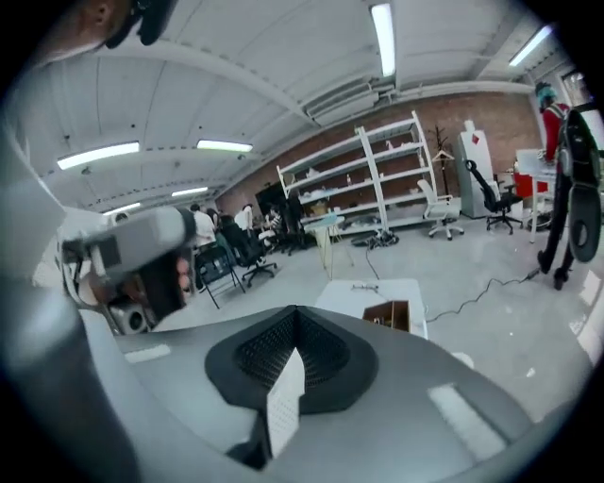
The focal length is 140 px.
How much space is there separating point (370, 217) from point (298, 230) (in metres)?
1.63

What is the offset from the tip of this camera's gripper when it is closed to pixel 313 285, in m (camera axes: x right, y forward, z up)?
(0.187, 1.620, -0.548)

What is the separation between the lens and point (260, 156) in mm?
3933

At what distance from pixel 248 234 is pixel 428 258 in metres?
3.55

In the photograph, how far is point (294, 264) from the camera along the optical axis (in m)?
2.52

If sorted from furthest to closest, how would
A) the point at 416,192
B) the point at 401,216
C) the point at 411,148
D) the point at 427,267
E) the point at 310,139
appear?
the point at 310,139 > the point at 401,216 > the point at 416,192 > the point at 411,148 > the point at 427,267

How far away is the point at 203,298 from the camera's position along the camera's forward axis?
2.04 metres

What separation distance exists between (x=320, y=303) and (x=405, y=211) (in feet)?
9.85

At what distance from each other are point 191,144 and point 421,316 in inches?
155.66

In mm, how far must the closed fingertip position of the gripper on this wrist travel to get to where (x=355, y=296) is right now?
689

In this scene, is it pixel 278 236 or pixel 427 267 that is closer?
pixel 427 267

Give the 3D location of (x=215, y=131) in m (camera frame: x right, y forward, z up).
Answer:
(-1.661, 2.216, 2.101)

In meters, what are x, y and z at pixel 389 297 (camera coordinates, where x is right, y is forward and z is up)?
(0.415, 0.569, -0.279)

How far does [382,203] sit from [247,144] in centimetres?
292.7

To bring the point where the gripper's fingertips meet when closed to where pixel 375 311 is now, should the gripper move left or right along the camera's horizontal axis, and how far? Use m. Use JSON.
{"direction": "right", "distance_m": 0.283}

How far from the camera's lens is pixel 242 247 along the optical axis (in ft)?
6.77

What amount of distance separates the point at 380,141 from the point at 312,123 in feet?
5.07

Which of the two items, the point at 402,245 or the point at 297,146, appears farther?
the point at 297,146

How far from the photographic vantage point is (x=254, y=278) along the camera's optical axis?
237.8 cm

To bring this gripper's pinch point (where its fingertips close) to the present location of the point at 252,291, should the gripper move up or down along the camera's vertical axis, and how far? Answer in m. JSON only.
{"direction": "down", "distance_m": 0.736}

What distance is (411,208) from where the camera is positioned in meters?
2.53

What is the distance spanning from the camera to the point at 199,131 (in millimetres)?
1991

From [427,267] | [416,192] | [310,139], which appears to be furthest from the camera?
[310,139]

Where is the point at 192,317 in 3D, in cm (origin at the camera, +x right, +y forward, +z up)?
(-148.7, 155.4, -111.4)

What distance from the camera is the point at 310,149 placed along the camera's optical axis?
3.30 meters

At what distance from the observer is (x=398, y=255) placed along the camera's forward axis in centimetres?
165.8

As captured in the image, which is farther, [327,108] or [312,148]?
[312,148]
